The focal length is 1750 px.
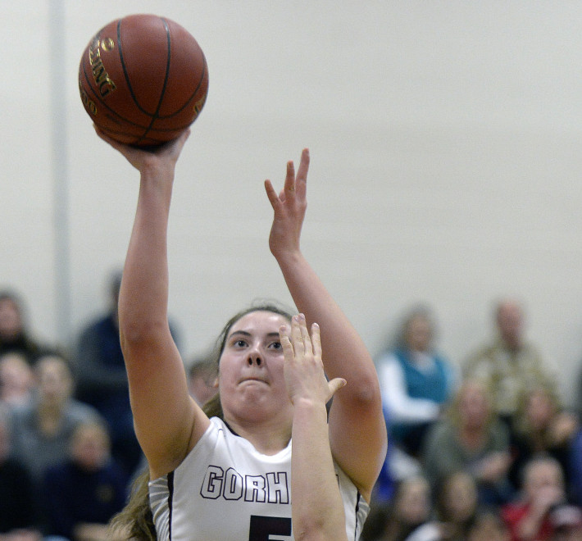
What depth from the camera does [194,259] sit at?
49.5 ft

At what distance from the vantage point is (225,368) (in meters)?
5.24

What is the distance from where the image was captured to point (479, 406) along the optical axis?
12937 millimetres

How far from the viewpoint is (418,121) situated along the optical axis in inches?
645

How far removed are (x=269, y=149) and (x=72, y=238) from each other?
216cm

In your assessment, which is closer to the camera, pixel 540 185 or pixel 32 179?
pixel 32 179

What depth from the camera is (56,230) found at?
1430 centimetres

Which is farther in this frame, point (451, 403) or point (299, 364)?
point (451, 403)

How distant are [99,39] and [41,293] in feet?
30.5

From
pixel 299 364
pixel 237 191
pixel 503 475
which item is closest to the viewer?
pixel 299 364

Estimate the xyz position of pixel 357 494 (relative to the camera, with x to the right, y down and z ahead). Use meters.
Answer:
(0.19, 0.65, 5.07)

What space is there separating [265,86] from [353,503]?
1091 cm

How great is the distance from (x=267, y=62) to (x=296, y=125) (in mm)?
618

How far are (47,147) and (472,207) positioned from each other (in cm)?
432

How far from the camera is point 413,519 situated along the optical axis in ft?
36.5

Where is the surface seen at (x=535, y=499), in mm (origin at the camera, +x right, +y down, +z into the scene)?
(1669, 1563, 11969)

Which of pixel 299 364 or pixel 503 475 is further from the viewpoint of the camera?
pixel 503 475

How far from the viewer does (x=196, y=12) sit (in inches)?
598

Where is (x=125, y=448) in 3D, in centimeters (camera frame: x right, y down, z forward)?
(-117, 126, 1236)

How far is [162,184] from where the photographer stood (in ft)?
15.3

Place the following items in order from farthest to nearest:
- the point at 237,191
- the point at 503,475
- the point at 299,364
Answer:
the point at 237,191
the point at 503,475
the point at 299,364

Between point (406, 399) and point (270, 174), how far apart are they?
8.30 ft

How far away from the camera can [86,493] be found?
10.7 m
